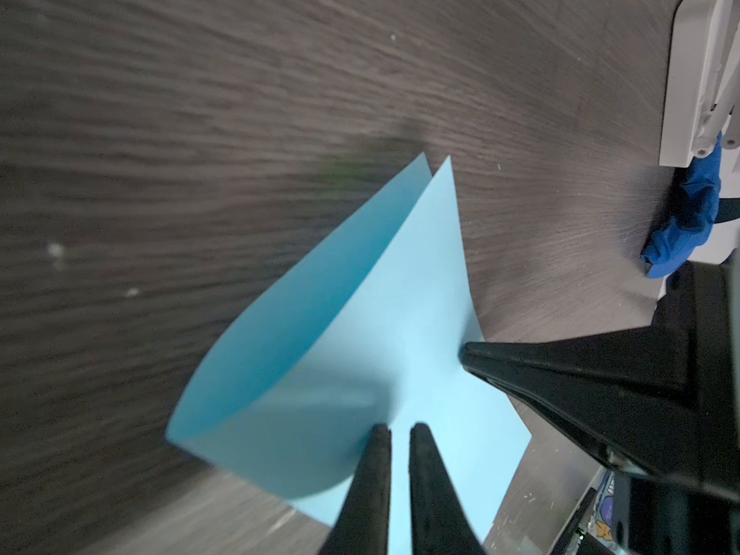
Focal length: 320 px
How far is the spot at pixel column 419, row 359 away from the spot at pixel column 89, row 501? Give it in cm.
8.3

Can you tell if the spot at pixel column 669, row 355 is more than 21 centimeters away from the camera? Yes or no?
No

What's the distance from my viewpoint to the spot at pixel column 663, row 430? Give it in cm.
8.5

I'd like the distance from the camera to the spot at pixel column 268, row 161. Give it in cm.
7.6

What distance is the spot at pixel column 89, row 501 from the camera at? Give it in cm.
7.4

